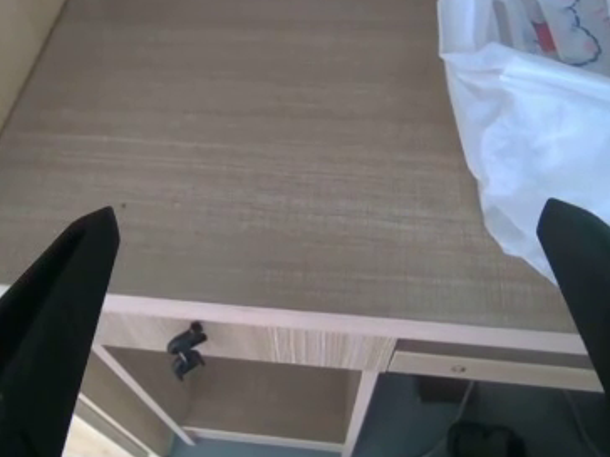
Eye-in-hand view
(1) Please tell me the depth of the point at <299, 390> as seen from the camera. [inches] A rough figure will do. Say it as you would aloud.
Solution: Thirty-six inches.
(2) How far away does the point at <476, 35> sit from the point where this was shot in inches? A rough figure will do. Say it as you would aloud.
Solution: Fifteen inches.
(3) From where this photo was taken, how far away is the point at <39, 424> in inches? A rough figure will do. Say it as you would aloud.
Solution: Three inches.
